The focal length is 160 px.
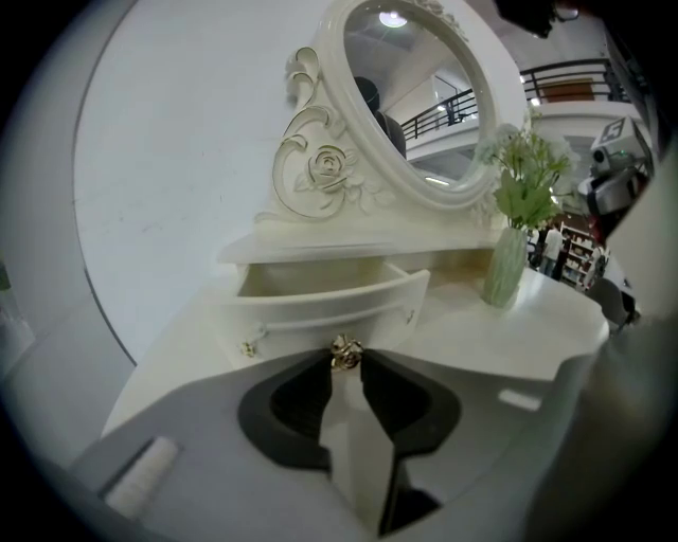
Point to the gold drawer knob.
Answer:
(344, 350)

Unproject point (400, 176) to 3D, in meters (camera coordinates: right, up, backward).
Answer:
(0.100, 0.162, -0.239)

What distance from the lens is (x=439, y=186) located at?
0.866 feet

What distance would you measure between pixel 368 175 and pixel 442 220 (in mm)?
199

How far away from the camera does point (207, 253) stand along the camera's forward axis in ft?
0.773

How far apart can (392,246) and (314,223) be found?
0.141 metres

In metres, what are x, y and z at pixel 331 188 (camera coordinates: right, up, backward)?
(-0.016, 0.127, -0.229)

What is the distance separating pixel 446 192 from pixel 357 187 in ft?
0.629

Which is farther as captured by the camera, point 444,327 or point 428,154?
point 428,154

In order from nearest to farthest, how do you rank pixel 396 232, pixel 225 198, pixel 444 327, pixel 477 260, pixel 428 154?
1. pixel 444 327
2. pixel 225 198
3. pixel 396 232
4. pixel 477 260
5. pixel 428 154

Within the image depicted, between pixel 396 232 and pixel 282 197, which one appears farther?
pixel 396 232

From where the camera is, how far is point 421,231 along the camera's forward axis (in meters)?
0.304

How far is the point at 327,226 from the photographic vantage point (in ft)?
0.832

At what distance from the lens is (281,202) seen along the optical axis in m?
0.221

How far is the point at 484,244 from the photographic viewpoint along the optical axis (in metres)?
0.223

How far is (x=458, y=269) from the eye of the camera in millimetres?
337

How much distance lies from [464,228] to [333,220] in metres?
0.335

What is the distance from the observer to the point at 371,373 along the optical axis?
0.087 m
